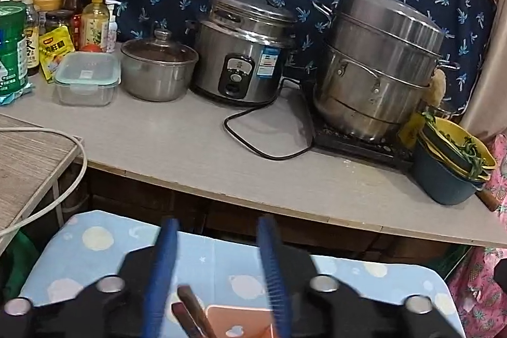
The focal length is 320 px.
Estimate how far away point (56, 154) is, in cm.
46.8
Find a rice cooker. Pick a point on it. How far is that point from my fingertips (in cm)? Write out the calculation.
Where the fingertips would meet: pixel (216, 223), depth: about 13.1 cm
Rice cooker: pixel (246, 36), depth: about 70.0 cm
Forward = object depth - fingertip depth = 70.0 - 13.1 = 56.9 cm
Right of the fingertips: about 6.7 cm
Down from the fingertips: about -27.0 cm
Straight-line distance = sqrt(forward^2 + right^2 + down^2) = sqrt(56.9^2 + 6.7^2 + (-27.0)^2) = 63.3 cm
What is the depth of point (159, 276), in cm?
8.3
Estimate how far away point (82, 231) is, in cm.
43.7
